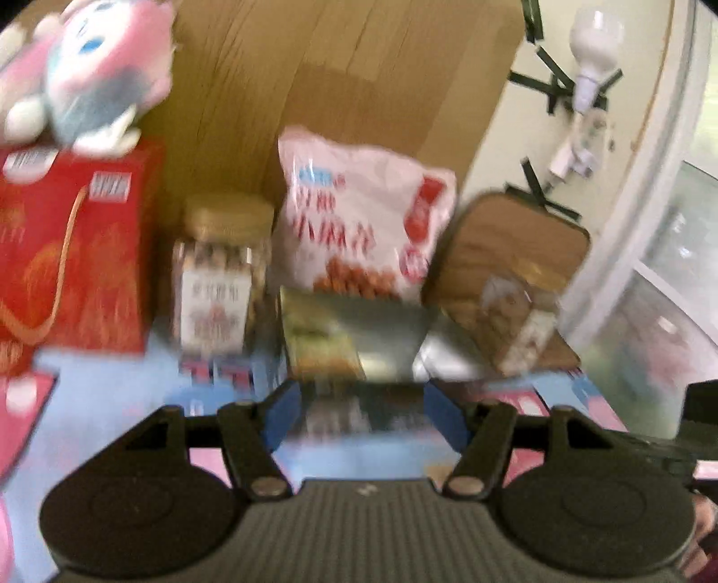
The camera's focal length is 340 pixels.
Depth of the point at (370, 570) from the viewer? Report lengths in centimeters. 3.9 centimeters.
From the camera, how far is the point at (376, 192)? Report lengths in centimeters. 34.8 centimeters.
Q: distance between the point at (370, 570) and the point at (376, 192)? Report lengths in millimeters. 352 millimeters.
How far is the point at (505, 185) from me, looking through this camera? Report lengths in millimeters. 449 millimeters.
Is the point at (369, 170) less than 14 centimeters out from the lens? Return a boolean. False
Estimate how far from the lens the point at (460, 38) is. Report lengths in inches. 11.5 inches.
